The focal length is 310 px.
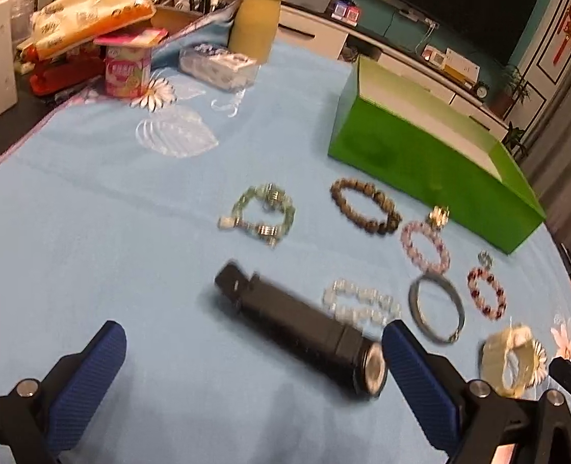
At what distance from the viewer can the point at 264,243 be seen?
0.205 meters

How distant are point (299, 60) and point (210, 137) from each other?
0.341 m

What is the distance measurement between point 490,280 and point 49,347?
0.367 meters

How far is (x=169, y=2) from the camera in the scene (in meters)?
0.364

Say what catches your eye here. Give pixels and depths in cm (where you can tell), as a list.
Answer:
- open green box (432, 165): 28.2 cm
- black watch (304, 333): 14.5 cm
- green bracelet (261, 213)
- yellow jar (256, 27): 38.8 cm

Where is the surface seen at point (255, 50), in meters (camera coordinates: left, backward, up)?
(0.039, -0.416, 0.274)

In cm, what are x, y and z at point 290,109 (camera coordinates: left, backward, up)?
(-0.8, -35.0, 14.3)

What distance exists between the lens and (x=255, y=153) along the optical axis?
0.880 ft

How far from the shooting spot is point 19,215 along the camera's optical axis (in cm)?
14.7

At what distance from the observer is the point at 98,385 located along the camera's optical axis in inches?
3.04

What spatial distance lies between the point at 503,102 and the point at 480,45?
48.7 centimetres

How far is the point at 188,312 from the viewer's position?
0.156m

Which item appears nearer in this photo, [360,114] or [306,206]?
[306,206]

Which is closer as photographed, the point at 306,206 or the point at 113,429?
the point at 113,429

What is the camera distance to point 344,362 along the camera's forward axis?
142mm

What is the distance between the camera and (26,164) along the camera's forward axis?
0.564ft

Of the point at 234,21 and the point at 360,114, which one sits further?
the point at 234,21

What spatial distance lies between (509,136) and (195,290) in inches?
114.34
